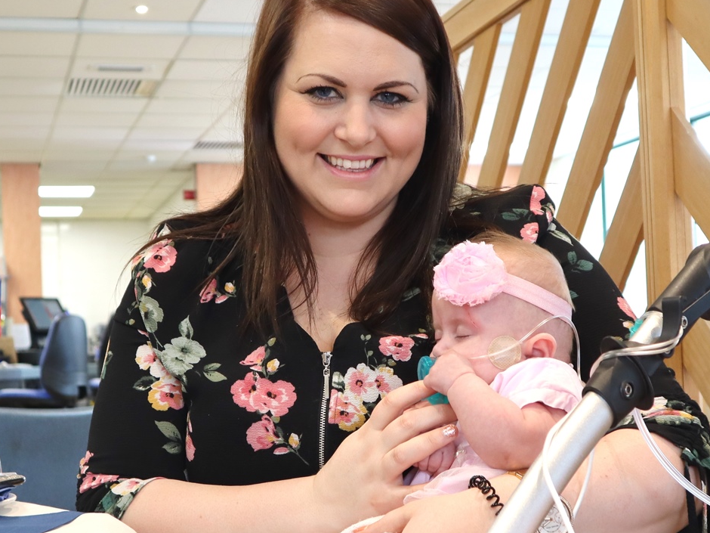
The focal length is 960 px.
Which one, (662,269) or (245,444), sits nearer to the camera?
(245,444)

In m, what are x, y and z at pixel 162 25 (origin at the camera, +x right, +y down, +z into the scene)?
(-1.39, -1.73, 7.04)

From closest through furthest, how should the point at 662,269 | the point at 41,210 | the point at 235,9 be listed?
the point at 662,269
the point at 235,9
the point at 41,210

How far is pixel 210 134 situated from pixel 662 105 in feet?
29.4

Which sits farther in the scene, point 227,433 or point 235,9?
point 235,9

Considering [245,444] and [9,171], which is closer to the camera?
[245,444]

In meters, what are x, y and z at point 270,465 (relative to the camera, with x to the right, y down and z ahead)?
(-0.12, 0.29, 1.38)

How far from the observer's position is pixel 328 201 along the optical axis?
1.42 m

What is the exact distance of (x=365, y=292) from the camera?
1.45 metres

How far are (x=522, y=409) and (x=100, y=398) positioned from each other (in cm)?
66

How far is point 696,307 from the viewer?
0.69 m

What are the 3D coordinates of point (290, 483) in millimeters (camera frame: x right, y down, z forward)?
(-83, 280, 1222)

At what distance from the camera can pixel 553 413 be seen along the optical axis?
44.9 inches

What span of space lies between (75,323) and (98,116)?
3667 millimetres

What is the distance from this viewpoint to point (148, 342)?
1.45 meters

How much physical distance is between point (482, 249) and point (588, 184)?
41.8 inches

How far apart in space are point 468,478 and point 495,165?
5.46 ft

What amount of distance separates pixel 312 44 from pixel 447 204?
1.09 feet

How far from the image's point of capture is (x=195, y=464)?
1411mm

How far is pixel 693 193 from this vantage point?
174 cm

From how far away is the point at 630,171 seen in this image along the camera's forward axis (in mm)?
2002

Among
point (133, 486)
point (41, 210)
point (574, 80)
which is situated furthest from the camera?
point (41, 210)

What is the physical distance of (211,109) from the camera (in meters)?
9.22
